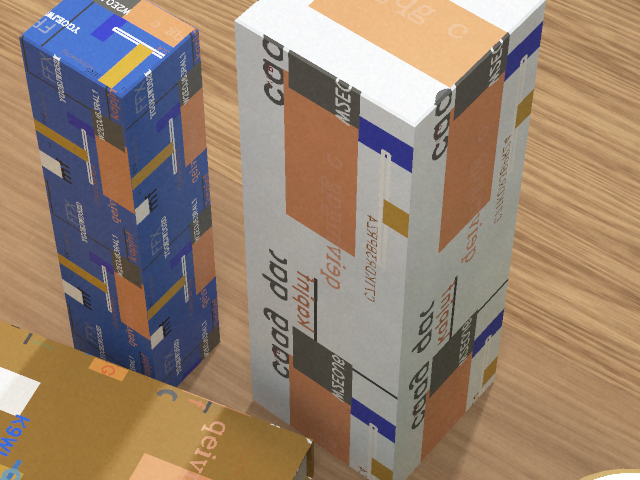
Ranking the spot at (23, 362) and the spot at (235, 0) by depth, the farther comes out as the spot at (235, 0).
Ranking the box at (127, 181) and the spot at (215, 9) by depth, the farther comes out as the spot at (215, 9).
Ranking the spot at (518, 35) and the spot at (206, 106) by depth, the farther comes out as the spot at (206, 106).
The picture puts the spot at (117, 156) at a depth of 633 millimetres.
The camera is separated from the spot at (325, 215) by 621 millimetres.
